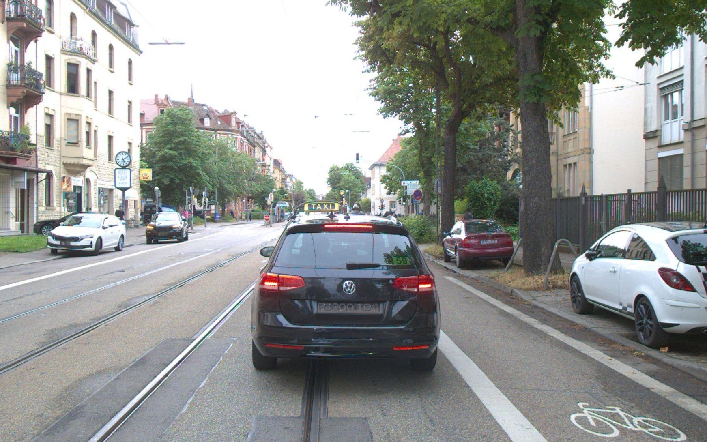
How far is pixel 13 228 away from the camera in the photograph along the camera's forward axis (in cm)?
3554

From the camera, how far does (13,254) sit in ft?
77.7

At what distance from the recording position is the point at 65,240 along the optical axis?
2410cm

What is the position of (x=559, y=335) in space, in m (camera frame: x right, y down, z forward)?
(2.74, 1.46, 8.75)

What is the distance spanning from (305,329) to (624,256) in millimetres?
5552

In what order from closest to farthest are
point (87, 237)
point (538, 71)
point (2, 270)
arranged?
point (538, 71)
point (2, 270)
point (87, 237)

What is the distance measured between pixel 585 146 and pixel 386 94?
12.6 m

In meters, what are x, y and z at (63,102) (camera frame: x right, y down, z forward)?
(-18.61, -7.27, 41.84)

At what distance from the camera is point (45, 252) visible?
24.9 m

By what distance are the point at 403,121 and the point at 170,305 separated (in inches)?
1192

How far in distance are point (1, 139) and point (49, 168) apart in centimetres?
619

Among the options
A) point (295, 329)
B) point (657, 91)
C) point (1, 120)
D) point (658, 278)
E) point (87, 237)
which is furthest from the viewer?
point (1, 120)

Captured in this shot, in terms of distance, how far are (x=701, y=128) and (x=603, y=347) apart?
21.5m

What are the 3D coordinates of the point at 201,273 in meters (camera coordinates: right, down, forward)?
(-3.87, 1.27, 16.70)

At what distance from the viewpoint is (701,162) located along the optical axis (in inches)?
1025

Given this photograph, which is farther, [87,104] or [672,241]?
[87,104]

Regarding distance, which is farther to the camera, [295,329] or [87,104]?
[87,104]

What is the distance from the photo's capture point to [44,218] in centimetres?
3933

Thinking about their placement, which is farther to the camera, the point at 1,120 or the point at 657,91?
the point at 1,120

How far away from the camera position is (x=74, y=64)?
139ft

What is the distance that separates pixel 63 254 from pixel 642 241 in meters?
21.1

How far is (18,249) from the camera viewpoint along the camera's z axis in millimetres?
24402

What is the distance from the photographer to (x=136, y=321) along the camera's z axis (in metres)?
9.22
